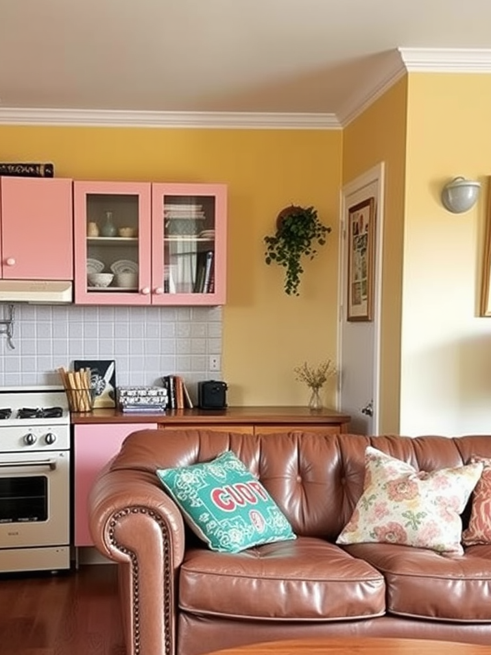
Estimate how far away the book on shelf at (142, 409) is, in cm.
389.6
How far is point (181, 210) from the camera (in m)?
3.963
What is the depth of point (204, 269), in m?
3.957
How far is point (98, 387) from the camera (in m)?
4.172
